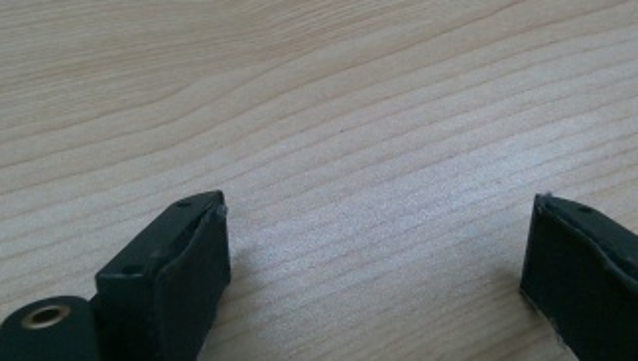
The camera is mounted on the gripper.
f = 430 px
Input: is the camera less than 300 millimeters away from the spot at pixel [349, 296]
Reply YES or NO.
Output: YES
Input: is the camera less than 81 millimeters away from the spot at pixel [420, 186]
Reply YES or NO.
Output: NO
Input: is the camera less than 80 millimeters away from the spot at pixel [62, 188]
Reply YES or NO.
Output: NO
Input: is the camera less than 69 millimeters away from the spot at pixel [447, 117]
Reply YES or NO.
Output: NO
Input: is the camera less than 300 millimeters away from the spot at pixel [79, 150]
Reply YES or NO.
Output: YES
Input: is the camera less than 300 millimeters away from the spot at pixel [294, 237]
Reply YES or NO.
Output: YES
